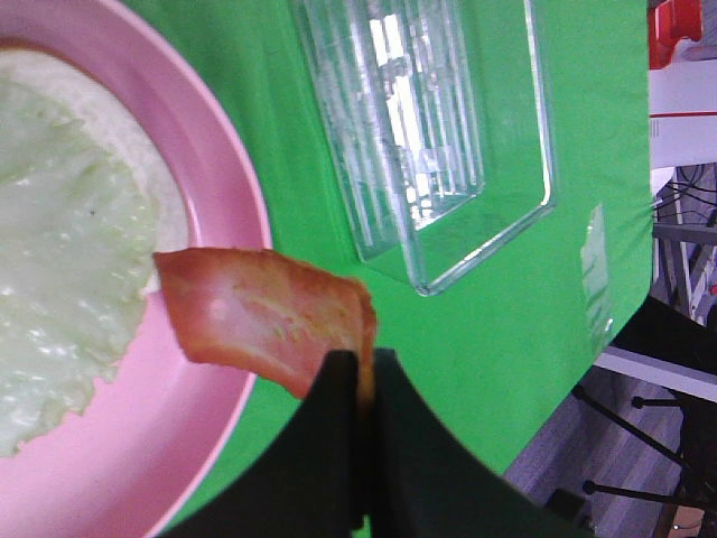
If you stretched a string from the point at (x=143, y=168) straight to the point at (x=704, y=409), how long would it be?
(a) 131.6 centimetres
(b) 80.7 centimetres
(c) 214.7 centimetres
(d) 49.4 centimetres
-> c
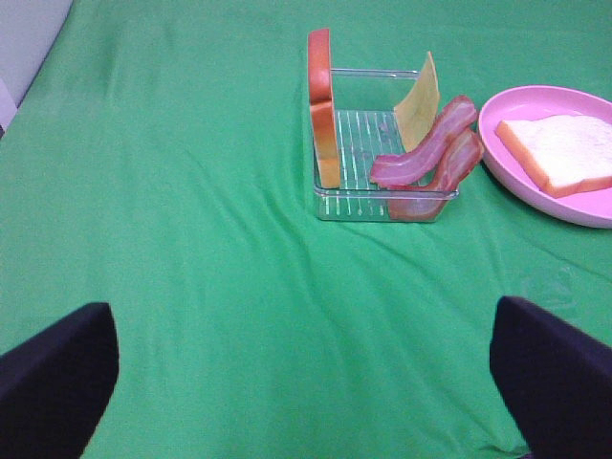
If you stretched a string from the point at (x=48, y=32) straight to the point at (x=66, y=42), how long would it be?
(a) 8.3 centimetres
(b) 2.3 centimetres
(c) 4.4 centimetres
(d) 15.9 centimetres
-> b
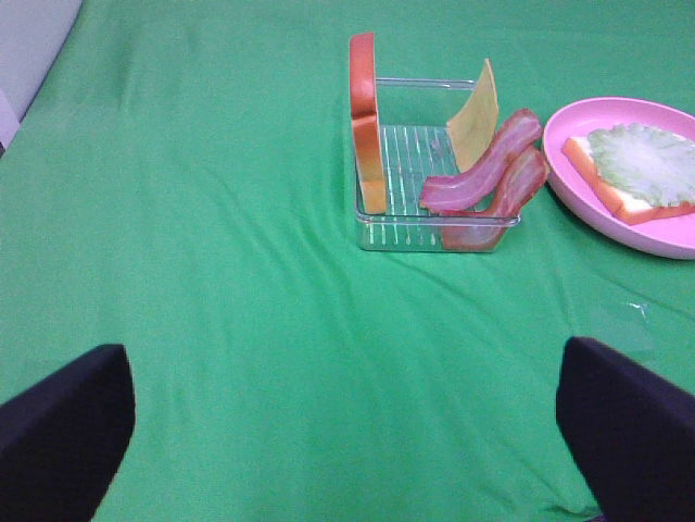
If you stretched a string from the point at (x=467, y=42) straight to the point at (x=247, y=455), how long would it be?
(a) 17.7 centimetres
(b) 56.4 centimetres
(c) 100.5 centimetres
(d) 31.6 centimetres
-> b
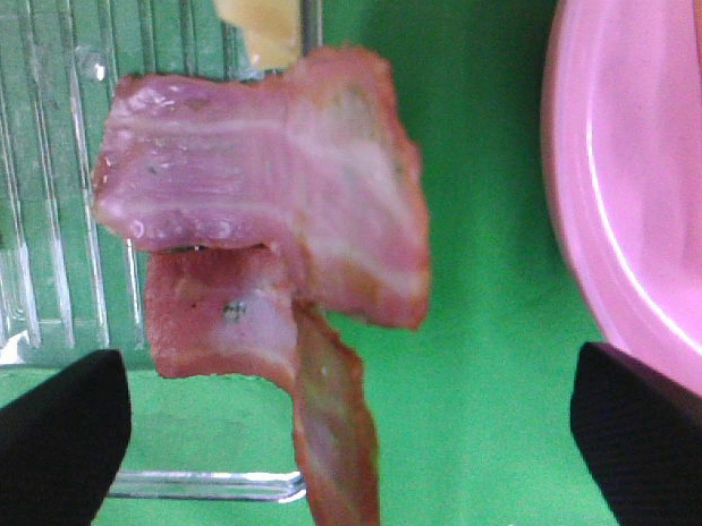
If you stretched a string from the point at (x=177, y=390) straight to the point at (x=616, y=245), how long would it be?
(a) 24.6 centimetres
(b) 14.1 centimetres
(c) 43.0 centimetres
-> b
